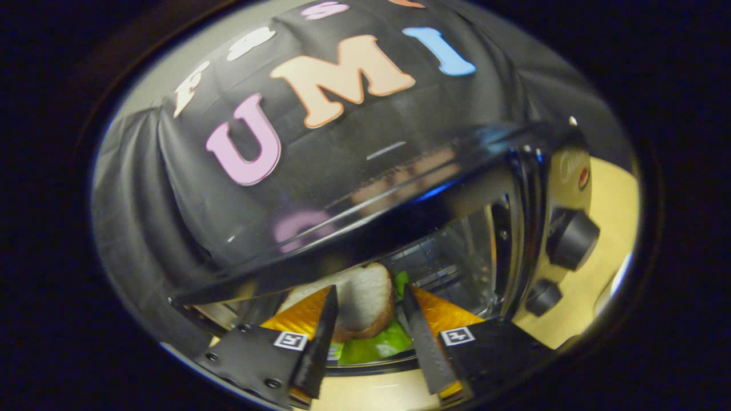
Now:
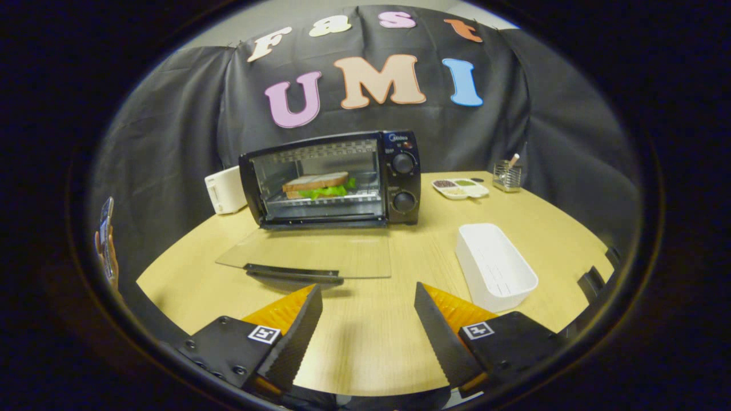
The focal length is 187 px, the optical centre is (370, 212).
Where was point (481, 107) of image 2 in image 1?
[477, 72]
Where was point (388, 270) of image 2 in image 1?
out of view
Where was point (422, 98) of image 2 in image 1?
[410, 79]
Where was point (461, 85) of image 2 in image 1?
[442, 53]
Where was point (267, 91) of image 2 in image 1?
[209, 144]
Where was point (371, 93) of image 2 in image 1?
[340, 94]
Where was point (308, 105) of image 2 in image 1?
[264, 144]
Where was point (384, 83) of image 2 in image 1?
[351, 76]
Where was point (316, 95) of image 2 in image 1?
[267, 126]
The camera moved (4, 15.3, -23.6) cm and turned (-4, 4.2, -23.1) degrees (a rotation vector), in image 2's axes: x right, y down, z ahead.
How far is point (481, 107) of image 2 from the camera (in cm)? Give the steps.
Match in image 1: (477, 72)
Lens distortion: too large to triangulate
Estimated depth: about 61.1 cm
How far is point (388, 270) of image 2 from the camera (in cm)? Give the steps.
Match in image 1: out of view, so can't triangulate
Estimated depth: about 26.9 cm
